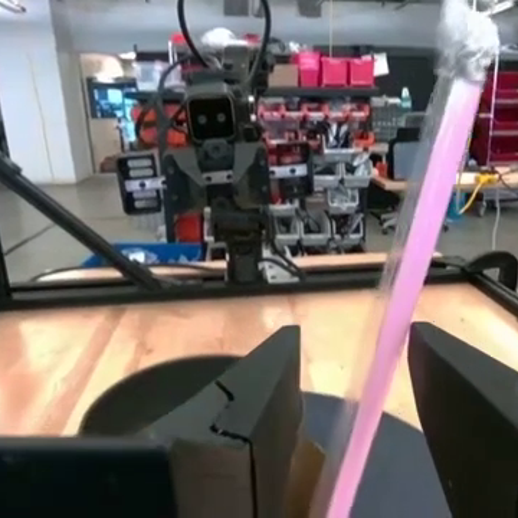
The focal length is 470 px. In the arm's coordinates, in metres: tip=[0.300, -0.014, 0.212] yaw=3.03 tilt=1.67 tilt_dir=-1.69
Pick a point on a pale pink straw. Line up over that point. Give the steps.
Pale pink straw: pixel (413, 274)
Spot straight below the gripper: below the image
Offset right in the image ≈ 0.011 m
Offset up in the image ≈ -0.010 m (measured parallel to the ground, though from here the point appears above the landing spot)
Image right, in the arm's axes = (cos(yaw), sin(yaw)) = (cos(3.03), sin(3.03)) = (-0.994, 0.111)
Image up, in the arm's axes = (-sin(yaw), cos(yaw)) = (-0.111, -0.994)
Move = offset right * image right + offset up * image up = 0.011 * (-0.994, 0.111) + (-0.010) * (-0.111, -0.994) = (-0.010, 0.011) m
Target = tip + move = (0.300, -0.014) + (-0.010, 0.011) = (0.290, -0.003) m
Length of the move = sqrt((-0.010)^2 + 0.011^2) = 0.015 m
Lined up to begin with (within 0.02 m)? 0.015 < 0.02, so yes
